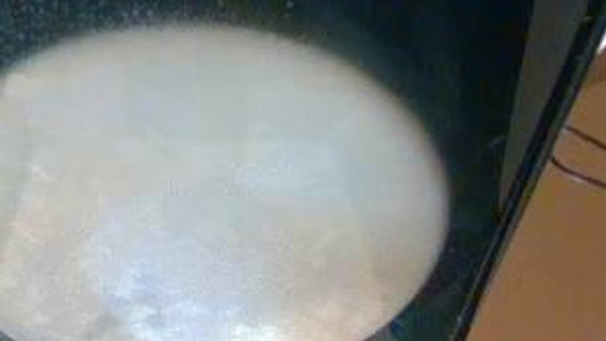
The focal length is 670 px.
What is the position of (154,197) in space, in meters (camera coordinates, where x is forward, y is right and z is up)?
(0.070, -0.016, -0.003)

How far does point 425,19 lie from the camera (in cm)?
6.4

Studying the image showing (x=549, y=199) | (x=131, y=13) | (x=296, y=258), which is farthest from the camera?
(x=549, y=199)

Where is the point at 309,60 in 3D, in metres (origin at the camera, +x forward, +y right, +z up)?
(0.065, 0.000, 0.011)

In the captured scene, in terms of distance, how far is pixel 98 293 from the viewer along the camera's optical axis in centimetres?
7.7

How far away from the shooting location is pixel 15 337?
8.2 centimetres

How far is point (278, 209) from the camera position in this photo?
74 millimetres

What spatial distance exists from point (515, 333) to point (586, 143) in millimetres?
269

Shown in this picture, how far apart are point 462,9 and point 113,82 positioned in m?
0.033

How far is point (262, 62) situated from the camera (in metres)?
0.064

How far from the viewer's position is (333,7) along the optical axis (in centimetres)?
6.2

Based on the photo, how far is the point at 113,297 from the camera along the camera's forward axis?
0.257 ft

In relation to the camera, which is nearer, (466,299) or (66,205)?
(66,205)

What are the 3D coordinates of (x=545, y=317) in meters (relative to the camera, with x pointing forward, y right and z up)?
(0.908, 0.302, -0.185)

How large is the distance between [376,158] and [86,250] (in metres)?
0.034

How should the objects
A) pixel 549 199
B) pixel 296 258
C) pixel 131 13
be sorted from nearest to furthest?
pixel 131 13
pixel 296 258
pixel 549 199

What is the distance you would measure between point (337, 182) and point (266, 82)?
1.5 centimetres

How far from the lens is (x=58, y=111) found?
62mm

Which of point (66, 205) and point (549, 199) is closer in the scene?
point (66, 205)

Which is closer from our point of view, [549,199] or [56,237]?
[56,237]

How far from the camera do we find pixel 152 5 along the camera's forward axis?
5.9 centimetres

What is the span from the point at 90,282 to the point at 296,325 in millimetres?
27
